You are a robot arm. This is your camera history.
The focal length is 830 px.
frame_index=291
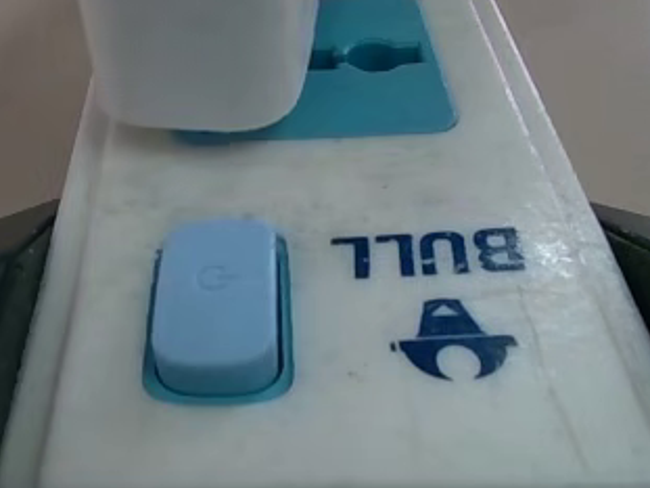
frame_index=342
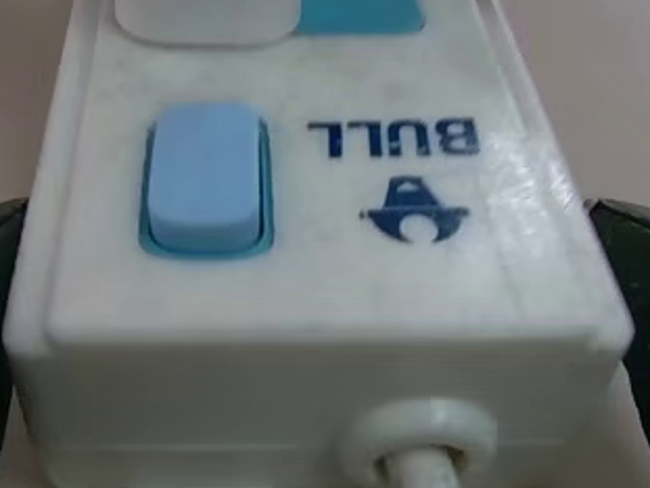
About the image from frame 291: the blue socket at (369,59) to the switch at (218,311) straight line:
0.05 m
